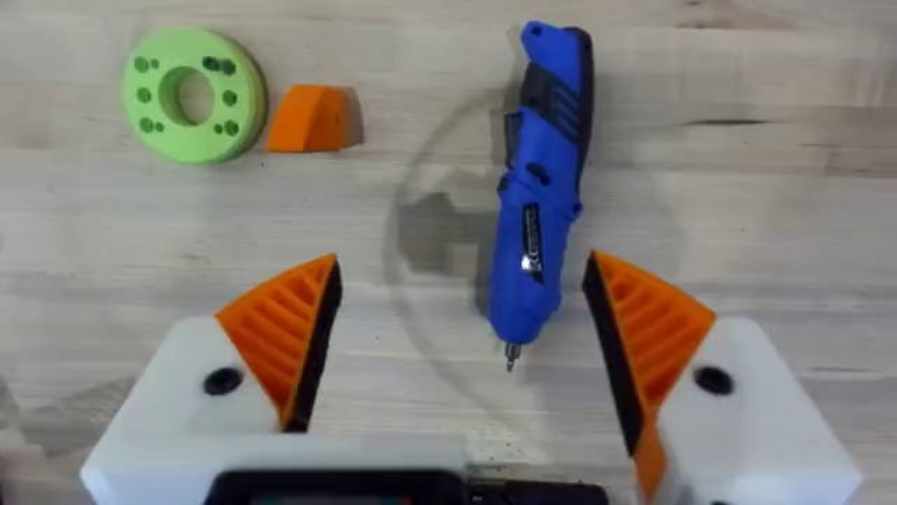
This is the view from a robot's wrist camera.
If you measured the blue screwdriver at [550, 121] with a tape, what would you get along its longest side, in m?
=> 0.197 metres, roughly.
